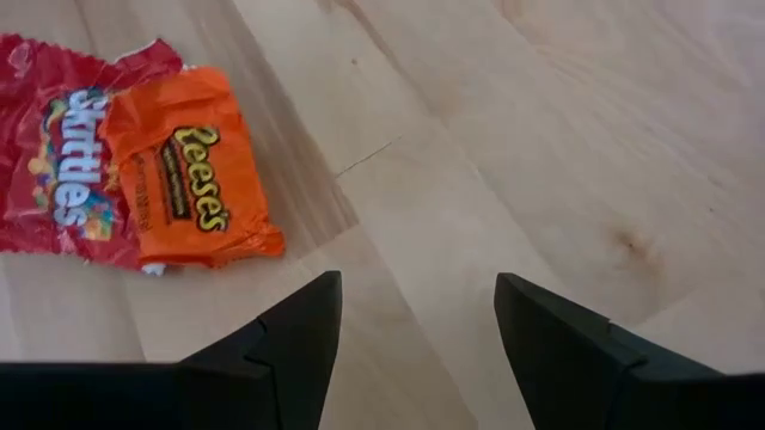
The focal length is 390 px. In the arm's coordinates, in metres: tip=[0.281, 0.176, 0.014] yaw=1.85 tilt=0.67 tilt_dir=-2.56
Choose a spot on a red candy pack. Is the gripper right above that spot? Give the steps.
Red candy pack: pixel (65, 213)
Spot straight below the gripper: (433, 290)
Gap right in the picture ≈ -0.130 m
Gap up in the picture ≈ 0.026 m
Picture right, in the arm's axes = (cos(yaw), sin(yaw)) = (cos(1.85), sin(1.85)) = (-0.276, 0.961)
Picture up, in the arm's axes = (-sin(yaw), cos(yaw)) = (-0.961, -0.276)
Move = gap right · picture right + gap up · picture up = -0.130 · (-0.276, 0.961) + 0.026 · (-0.961, -0.276) = (0.011, -0.132) m
New position = tip + move = (0.281, 0.176) + (0.011, -0.132) = (0.292, 0.044) m
Length of the move = √(0.011² + (-0.132)²) = 0.132 m
Lined up (within 0.02 m)? 0.132 ≥ 0.02, so no
